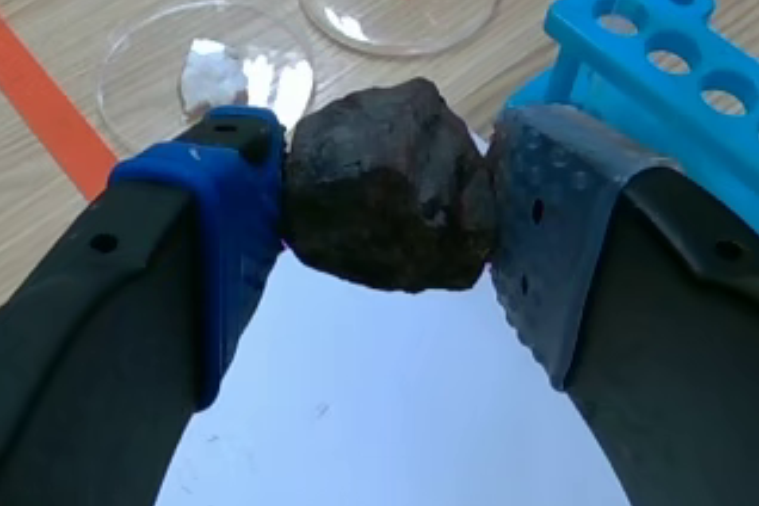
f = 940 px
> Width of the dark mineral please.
0.032 m
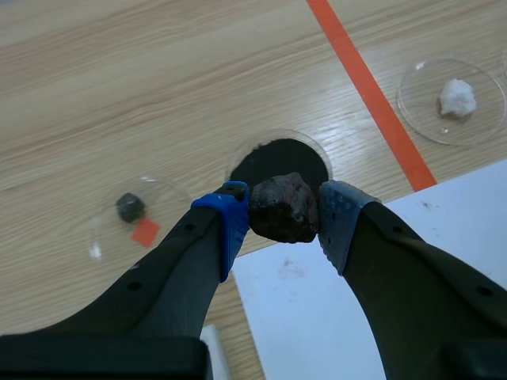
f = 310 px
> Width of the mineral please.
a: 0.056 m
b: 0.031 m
b
